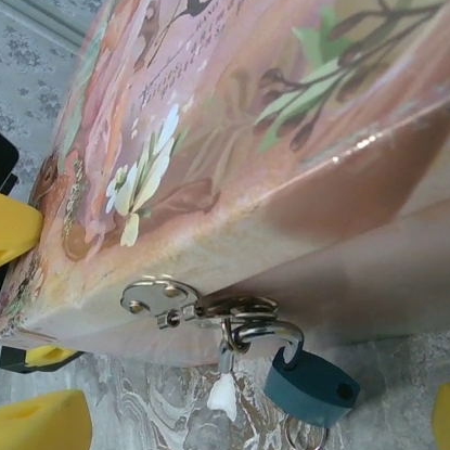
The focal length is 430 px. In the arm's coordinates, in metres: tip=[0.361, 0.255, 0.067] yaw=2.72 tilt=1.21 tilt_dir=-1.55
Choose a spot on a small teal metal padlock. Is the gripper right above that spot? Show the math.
Small teal metal padlock: pixel (311, 385)
Going straight down, the gripper lands at: (390, 428)
Offset right in the image ≈ -0.007 m
Offset up in the image ≈ 0.010 m
Image right, in the arm's axes = (cos(yaw), sin(yaw)) = (cos(2.72), sin(2.72)) = (-0.912, 0.409)
Image up, in the arm's axes = (-sin(yaw), cos(yaw)) = (-0.409, -0.912)
Move = offset right * image right + offset up * image up = -0.007 * (-0.912, 0.409) + 0.010 * (-0.409, -0.912) = (0.002, -0.012) m
Goal = tip + move = (0.361, 0.255) + (0.002, -0.012) = (0.363, 0.243) m
Length of the move = sqrt(0.002^2 + (-0.012)^2) = 0.012 m
Lined up (within 0.02 m)? 0.012 < 0.02, so yes
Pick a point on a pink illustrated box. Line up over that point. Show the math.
Pink illustrated box: pixel (342, 117)
Going straight down, the gripper lands at: (390, 428)
Offset right in the image ≈ 0.054 m, after correcting for the viewing angle (in raw pixels, the point is left of the landing spot)
Offset up in the image ≈ 0.019 m
Image right, in the arm's axes = (cos(yaw), sin(yaw)) = (cos(2.72), sin(2.72)) = (-0.912, 0.409)
Image up, in the arm's axes = (-sin(yaw), cos(yaw)) = (-0.409, -0.912)
Move = offset right * image right + offset up * image up = 0.054 * (-0.912, 0.409) + 0.019 * (-0.409, -0.912) = (-0.057, 0.005) m
Goal = tip + move = (0.361, 0.255) + (-0.057, 0.005) = (0.304, 0.260) m
Length of the move = sqrt((-0.057)^2 + 0.005^2) = 0.057 m
Lined up to begin with (within 0.02 m)? 0.057 >= 0.02, so no
